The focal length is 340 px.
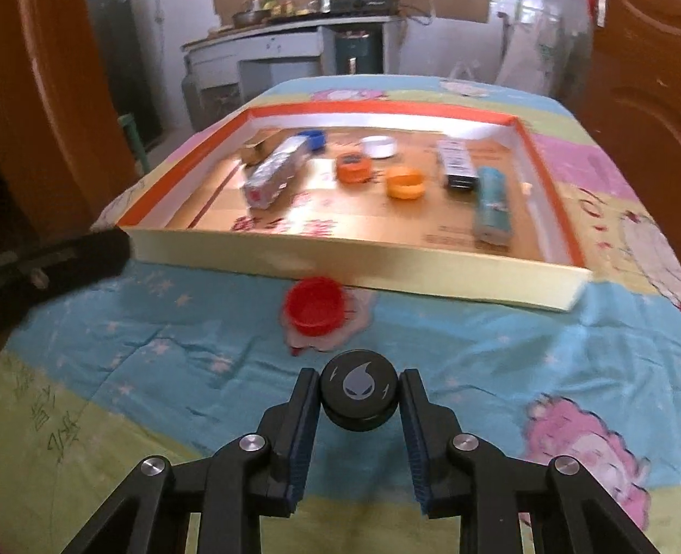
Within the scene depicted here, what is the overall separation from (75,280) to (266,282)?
0.115 m

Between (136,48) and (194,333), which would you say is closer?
(194,333)

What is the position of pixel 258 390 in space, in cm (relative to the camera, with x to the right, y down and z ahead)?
(-3.8, 5.2, 14.5)

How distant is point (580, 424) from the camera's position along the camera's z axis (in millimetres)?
111

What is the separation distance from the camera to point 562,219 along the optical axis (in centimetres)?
17.1

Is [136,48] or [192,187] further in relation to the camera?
[136,48]

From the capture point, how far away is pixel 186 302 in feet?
0.618

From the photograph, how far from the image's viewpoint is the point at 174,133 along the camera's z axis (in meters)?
2.469

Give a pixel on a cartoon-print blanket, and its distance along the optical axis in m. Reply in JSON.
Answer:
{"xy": [477, 354], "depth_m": 0.144}

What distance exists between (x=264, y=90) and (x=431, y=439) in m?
2.175

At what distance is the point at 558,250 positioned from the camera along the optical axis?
17.1cm

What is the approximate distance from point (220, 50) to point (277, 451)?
6.714ft

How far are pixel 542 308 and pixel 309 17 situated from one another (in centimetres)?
174.6

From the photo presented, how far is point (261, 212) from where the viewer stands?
240mm

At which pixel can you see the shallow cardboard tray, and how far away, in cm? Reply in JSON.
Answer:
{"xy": [358, 262], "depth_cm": 16.8}

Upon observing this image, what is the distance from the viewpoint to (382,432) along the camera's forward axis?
126mm

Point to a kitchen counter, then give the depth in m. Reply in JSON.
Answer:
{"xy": [287, 38], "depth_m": 1.376}

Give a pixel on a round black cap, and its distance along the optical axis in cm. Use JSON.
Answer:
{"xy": [360, 391], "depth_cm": 11.3}

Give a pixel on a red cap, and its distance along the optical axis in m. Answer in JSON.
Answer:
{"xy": [315, 306], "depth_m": 0.169}

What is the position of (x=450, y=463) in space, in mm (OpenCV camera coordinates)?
(26, 46, 70)

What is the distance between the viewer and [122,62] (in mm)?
1778

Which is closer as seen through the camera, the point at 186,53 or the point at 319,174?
the point at 319,174
